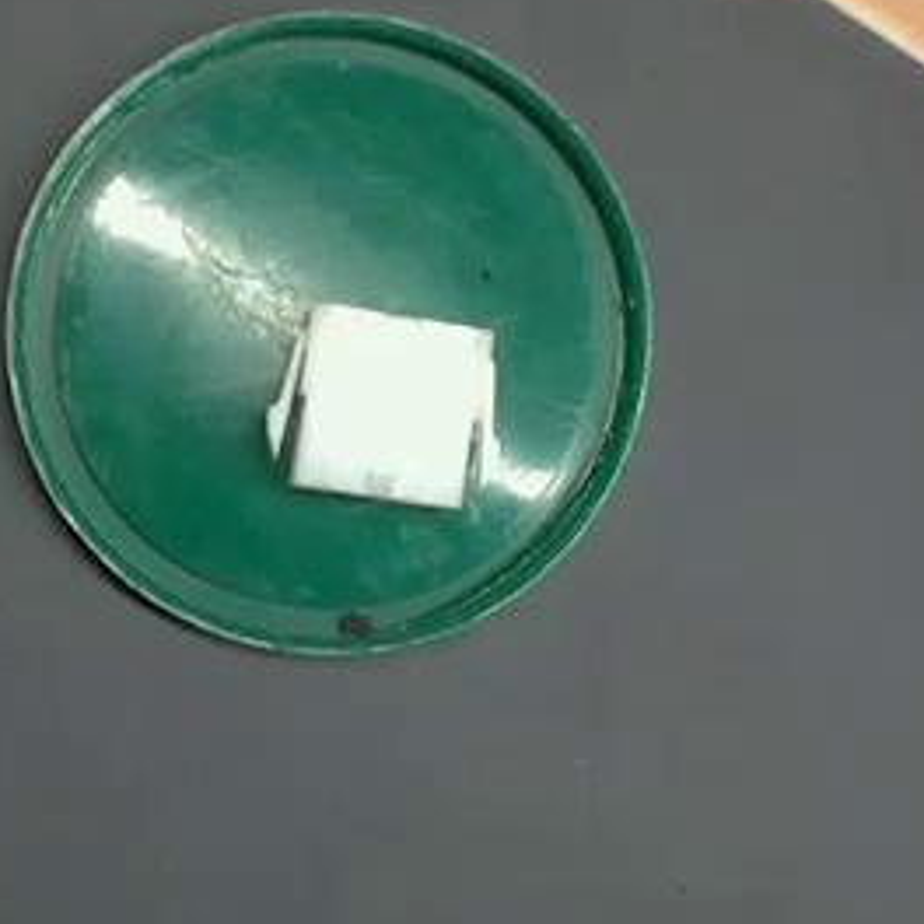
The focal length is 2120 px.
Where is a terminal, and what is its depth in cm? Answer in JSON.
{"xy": [379, 404], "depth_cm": 28.3}
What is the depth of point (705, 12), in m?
0.32
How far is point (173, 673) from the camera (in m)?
0.29
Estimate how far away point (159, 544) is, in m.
0.29
